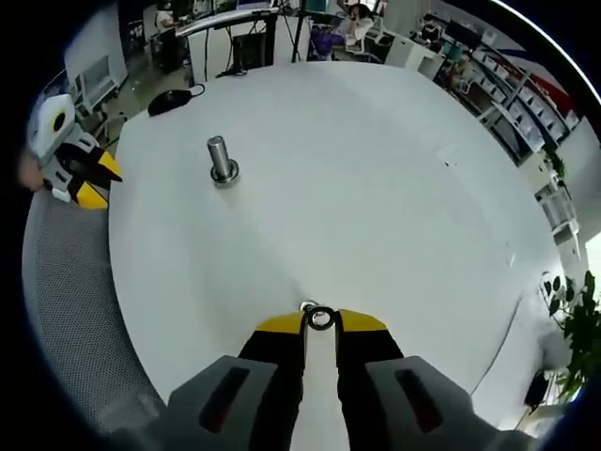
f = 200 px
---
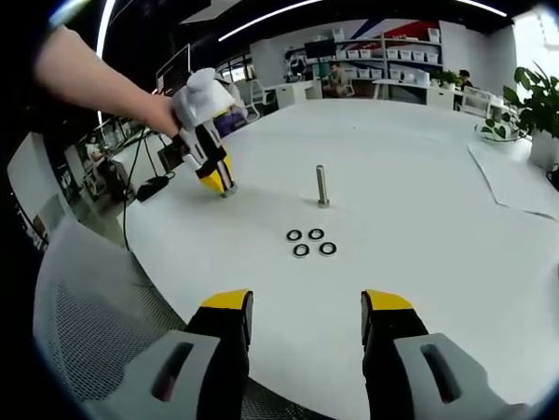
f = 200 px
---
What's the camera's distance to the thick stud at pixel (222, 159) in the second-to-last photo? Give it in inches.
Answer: around 8 inches
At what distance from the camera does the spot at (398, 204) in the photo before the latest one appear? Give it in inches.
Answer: around 10 inches
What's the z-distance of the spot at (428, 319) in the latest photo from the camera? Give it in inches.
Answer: around 5 inches
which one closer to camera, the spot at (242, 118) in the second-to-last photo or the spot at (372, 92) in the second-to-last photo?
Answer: the spot at (242, 118) in the second-to-last photo
